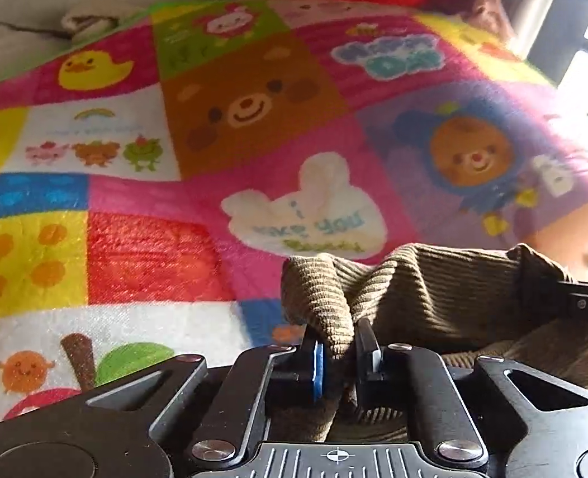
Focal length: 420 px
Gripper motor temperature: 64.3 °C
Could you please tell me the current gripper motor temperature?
It is 64.3 °C.
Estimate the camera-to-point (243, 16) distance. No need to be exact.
0.58 m
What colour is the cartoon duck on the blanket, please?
It is yellow.
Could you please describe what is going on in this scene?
A black two-fingered gripper is holding a piece of brownish ribbed fabric. Behind it is a colourful blanket with a patchwork of cartoon pictures, including a bear and a yellow duck. Bright light is coming in from the right side.
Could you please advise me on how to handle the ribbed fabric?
Keep a firm but gentle grip on the fold and move it slowly so that it doesn't slip or snag.
